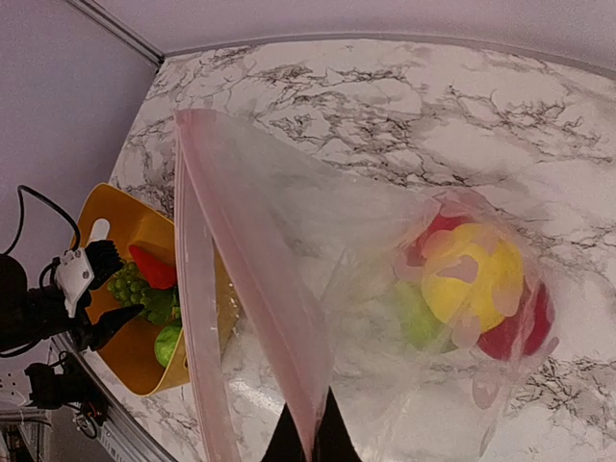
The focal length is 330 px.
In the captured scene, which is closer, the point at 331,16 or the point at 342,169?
the point at 342,169

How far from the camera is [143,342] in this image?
426mm

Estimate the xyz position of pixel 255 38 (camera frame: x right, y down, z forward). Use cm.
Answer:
(-8.3, -35.6, 54.9)

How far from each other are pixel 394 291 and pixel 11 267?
0.371m

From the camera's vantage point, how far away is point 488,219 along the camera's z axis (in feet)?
0.974

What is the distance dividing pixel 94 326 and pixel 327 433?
355 mm

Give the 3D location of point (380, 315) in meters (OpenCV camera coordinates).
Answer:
(0.082, 0.088, 0.323)

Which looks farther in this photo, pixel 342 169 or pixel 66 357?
pixel 66 357

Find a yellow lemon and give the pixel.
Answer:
(472, 279)

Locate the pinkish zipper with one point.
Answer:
[258,274]

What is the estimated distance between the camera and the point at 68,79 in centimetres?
56.9

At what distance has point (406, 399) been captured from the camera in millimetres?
295

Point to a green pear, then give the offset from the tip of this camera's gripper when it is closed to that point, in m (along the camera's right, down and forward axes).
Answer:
(419, 318), offset (0.116, 0.036, 0.211)

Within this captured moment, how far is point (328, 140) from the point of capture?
41.8 cm

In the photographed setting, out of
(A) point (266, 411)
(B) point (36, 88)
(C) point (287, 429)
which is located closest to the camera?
(C) point (287, 429)

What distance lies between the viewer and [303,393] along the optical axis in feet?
0.270

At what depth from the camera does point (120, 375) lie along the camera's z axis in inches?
13.32

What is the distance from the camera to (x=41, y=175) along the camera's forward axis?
57.5cm

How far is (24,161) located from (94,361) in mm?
450

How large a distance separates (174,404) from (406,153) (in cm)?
48.0
